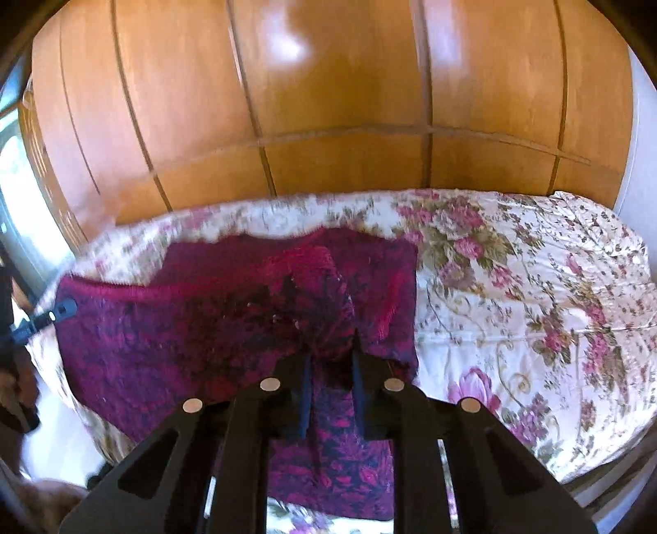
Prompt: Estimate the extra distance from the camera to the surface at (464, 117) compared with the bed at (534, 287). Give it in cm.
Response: 11.9 cm, approximately.

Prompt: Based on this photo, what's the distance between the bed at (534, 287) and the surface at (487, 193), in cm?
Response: Around 28.9 cm.

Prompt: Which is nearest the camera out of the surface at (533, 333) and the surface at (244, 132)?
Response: That would be the surface at (533, 333).

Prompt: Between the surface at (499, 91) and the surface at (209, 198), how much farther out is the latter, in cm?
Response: 32.0 cm more distance.

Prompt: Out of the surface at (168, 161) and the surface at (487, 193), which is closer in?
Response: The surface at (487, 193), it seems.

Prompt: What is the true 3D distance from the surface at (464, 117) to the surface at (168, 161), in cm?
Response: Roughly 78.1 cm in a straight line.

